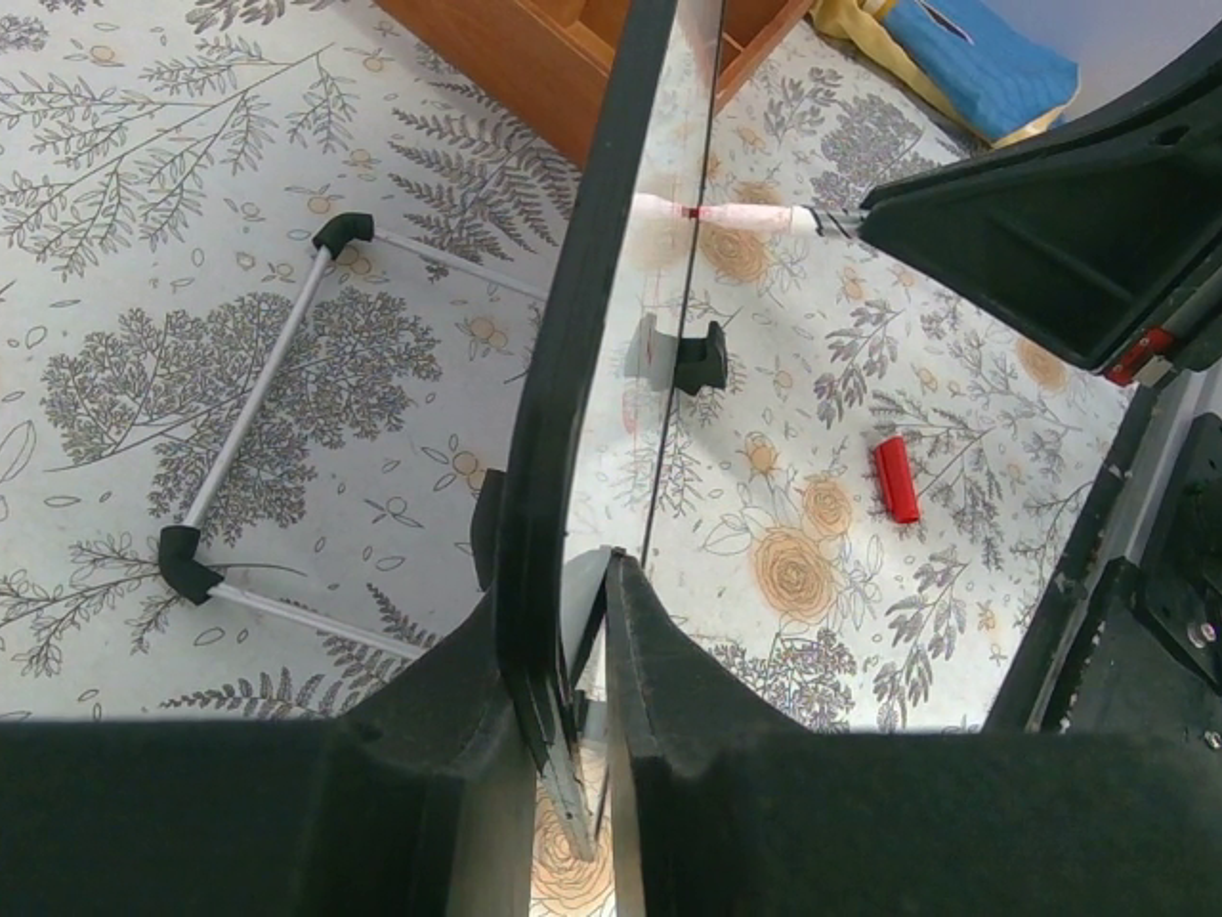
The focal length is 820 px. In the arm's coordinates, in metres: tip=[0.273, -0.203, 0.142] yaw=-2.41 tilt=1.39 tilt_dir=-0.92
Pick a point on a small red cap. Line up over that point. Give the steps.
Small red cap: at (894, 472)
Going straight down, the gripper lands at: (413, 713)
Offset right in the picture ≈ 0.212 m
Offset up in the picture ≈ 0.127 m
Picture right, in the arm's axes = (cos(yaw), sin(yaw)) = (cos(-2.41), sin(-2.41)) = (-0.744, -0.668)
Picture up, in the arm's axes = (-sin(yaw), cos(yaw)) = (0.668, -0.744)
Move = offset right × picture right + offset up × picture up = 0.212 × (-0.744, -0.668) + 0.127 × (0.668, -0.744) = (-0.073, -0.236) m
New position = tip + move = (0.273, -0.203) + (-0.073, -0.236) = (0.200, -0.439) m
Distance to move = √((-0.073)² + (-0.236)²) = 0.247 m
Lined up already (within 0.02 m)? 0.247 ≥ 0.02, so no
